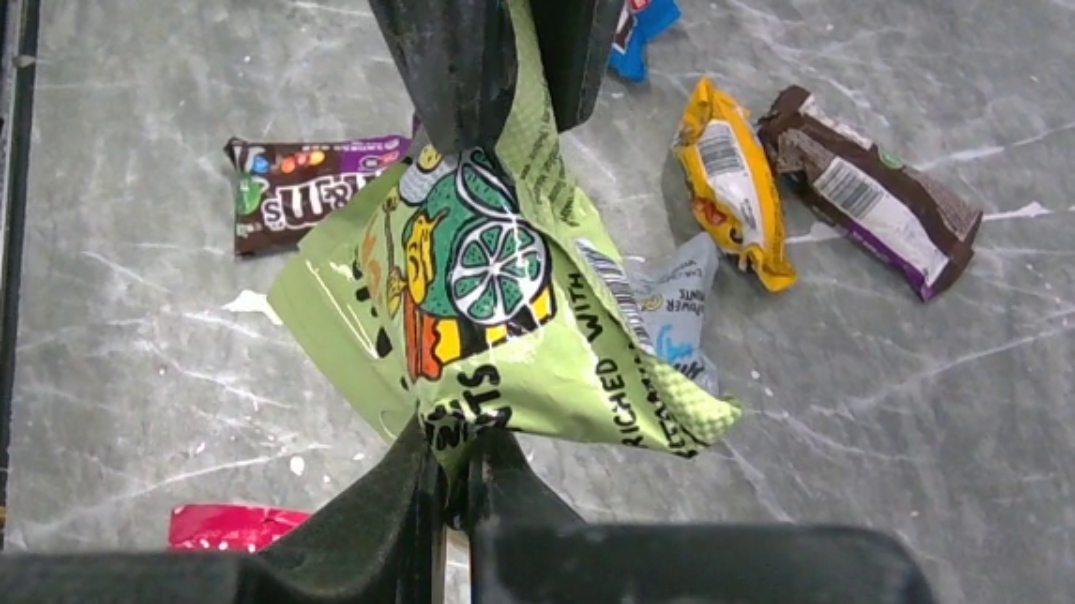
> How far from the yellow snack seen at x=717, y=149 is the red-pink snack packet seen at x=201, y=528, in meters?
Straight line: 0.302 meters.
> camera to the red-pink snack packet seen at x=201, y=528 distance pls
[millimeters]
About 329 millimeters from the camera.
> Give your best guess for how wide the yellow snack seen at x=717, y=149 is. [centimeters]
About 3.9 centimeters across.
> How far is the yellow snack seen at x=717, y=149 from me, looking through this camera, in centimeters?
Estimated at 36.3 centimeters.
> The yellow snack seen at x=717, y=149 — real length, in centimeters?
About 10.6 centimeters.
